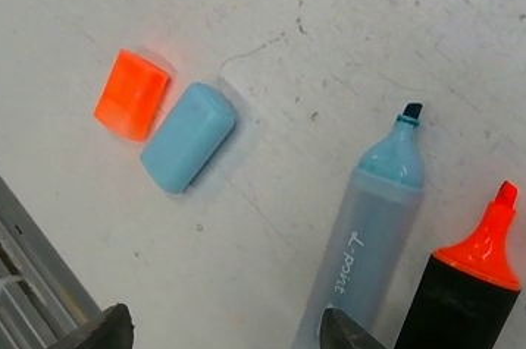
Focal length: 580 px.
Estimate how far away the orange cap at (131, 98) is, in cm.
23.3
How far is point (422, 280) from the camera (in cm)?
17.7
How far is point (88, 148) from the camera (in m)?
0.271
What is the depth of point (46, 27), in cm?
28.2
